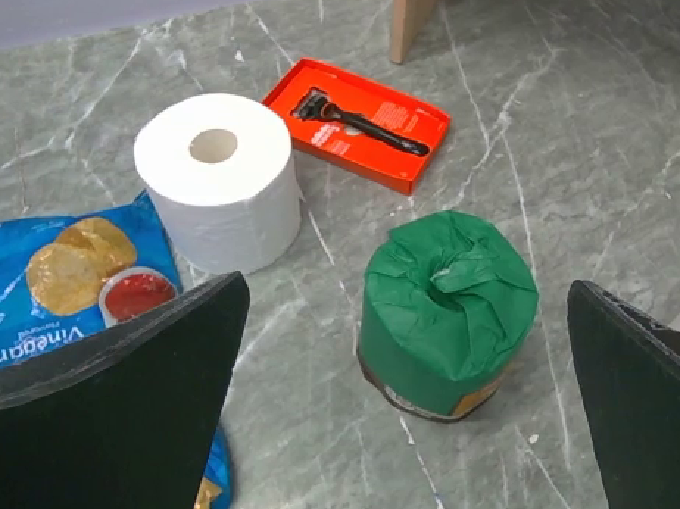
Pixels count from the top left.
Which way would a fan aimed from the green canister at the white paper towel roll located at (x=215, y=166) push the air, left or right as seen by the camera?
left

With a horizontal ruler's zero at the left edge of the photo, which has the smaller reading, the green canister or the white paper towel roll?
the white paper towel roll

A hand reaching in from which edge of the photo is less likely to knock the blue chip bag located at (x=9, y=325), left or right?
right

Scanning this image left to right, as in English, would you reach the blue chip bag located at (x=9, y=325) after or before the centre?
before

